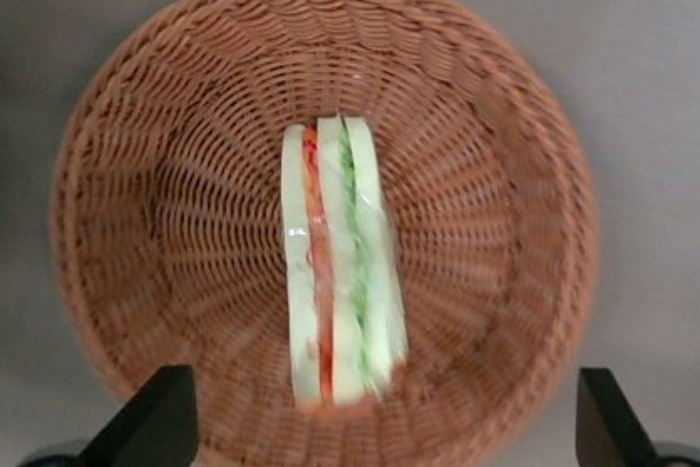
required lateral move for the sandwich = left
the basket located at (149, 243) side relative to gripper (left/right) = left
TCP to the sandwich along tool axis = 5.5 inches
the basket depth = 15.3 inches
